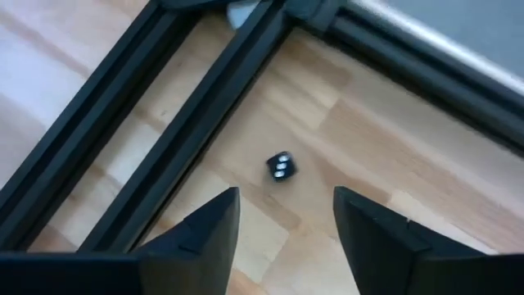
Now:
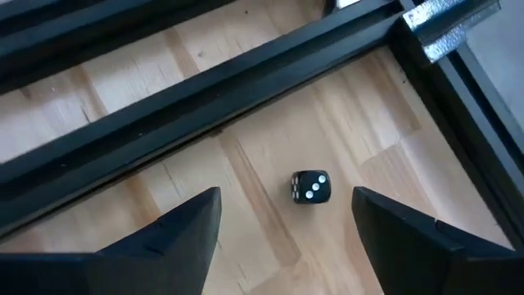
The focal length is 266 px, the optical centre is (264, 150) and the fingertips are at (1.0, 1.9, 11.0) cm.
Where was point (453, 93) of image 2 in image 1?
[357, 41]
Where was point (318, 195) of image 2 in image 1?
[288, 170]
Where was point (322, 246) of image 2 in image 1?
[313, 204]
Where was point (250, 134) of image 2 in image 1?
[227, 149]
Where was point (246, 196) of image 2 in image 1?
[242, 195]
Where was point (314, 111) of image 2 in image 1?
[263, 108]
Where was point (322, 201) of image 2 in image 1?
[292, 174]
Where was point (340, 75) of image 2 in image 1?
[270, 71]
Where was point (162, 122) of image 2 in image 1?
[158, 174]
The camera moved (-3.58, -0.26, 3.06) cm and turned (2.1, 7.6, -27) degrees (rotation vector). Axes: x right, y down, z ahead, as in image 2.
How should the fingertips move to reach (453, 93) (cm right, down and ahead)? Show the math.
Match in image 1: (357, 41)
Lens distortion: small
With the camera's turn undone = (357, 41) rotated by (-2.1, -7.6, 27) degrees = (354, 99)
Disparity in x = 354 - 453 = -99 px
Pixels from centre = 354 - 264 = 90 px
Depth = (focal length * move right - pixels from centre * move ahead) / disparity = (266 * (-3.58) - 90 * 3.06) / (-99) = (-952.28 - 275.4) / (-99) = -1227.68 / (-99) = 12.4 cm
Right of the camera: about 9.0 cm
Down from the camera: about -2.7 cm
Offset = (right, down, depth) - fingertips = (9.0, -2.7, 12.4) - (1.0, 1.9, 11.0) = (8.0, -4.6, 1.4) cm
Would closing now pinch that exact spot? no
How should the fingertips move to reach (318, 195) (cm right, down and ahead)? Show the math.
Match in image 1: (288, 170)
Lens distortion: small
With the camera's turn undone = (288, 170) rotated by (-2.1, -7.6, 27) degrees = (240, 180)
Disparity in x = 240 - 318 = -78 px
Pixels from centre = 240 - 264 = -24 px
Depth = (focal length * move right - pixels from centre * move ahead) / disparity = (266 * (-3.58) - (-24) * 3.06) / (-78) = (-952.28 - (-73.44)) / (-78) = -878.84 / (-78) = 11.3 cm
Right of the camera = (x - centre x) * depth / focal length = (318 - 264) * 11.3 / 266 = 2.3 cm
Down from the camera = (y - centre y) * depth / focal length = (195 - 150) * 11.3 / 266 = 1.9 cm
Offset = (right, down, depth) - fingertips = (2.3, 1.9, 11.3) - (1.0, 1.9, 11.0) = (1.3, 0.0, 0.3) cm
Would closing now pinch that exact spot? yes
